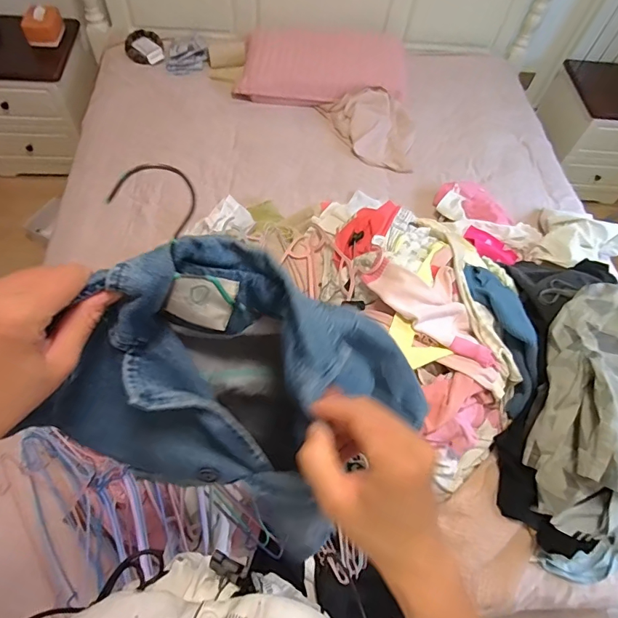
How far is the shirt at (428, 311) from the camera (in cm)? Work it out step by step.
Opposite edges: (364, 274), (495, 361)
Real size ~ 31.8 cm
Size in pixels = sqrt((495 - 364)**2 + (361 - 274)**2) = 157 px
Focal length ~ 430 px
Depth = focal length * real size / size in pixels = 430 * 31.8 / 157 = 87.1 cm
